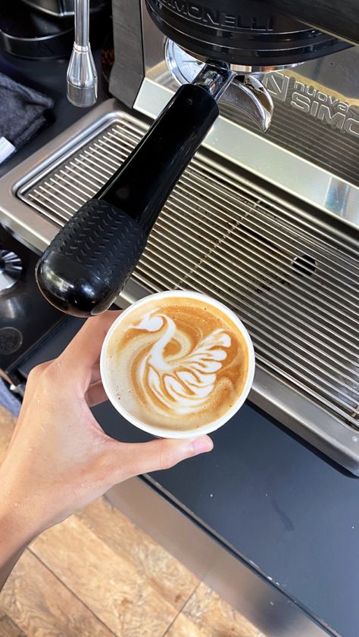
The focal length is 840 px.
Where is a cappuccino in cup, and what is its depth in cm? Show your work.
Position in the image: (178, 365)
Opposite edges: (101, 365), (254, 363)
Span in the image = √((254 - 101)² + (365 - 363)²) = 153 px
Actual span ≈ 8.5 cm
Distance from the camera = focal length · actual span / span in the image = 840 · 8.5 / 153 = 46.7 cm
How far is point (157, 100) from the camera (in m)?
0.572
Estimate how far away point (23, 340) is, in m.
0.623
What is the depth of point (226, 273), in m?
0.521
